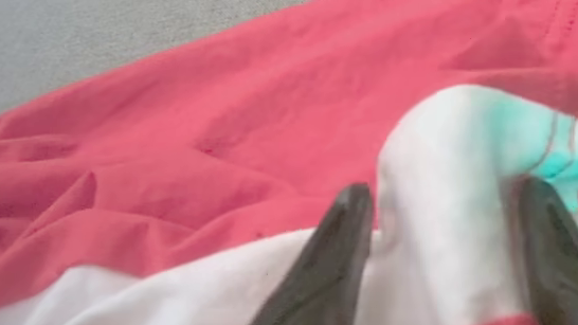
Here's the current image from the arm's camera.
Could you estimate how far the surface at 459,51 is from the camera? Looks like 5.2 in.
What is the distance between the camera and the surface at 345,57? Close to 6.2 in.
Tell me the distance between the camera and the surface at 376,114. I'd say 5.7 in.
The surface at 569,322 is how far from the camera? I'd estimate 2.6 in.
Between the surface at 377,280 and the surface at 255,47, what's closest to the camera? The closer one is the surface at 377,280.
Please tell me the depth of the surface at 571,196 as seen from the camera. About 3.7 in from the camera.
